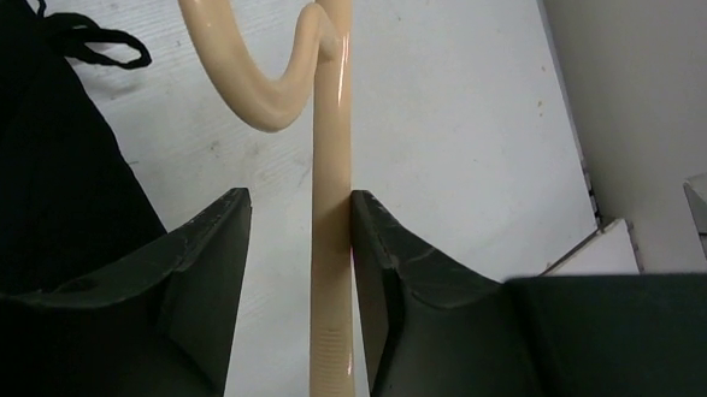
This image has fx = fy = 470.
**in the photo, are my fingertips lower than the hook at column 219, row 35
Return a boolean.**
true

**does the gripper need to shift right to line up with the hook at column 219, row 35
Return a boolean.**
false

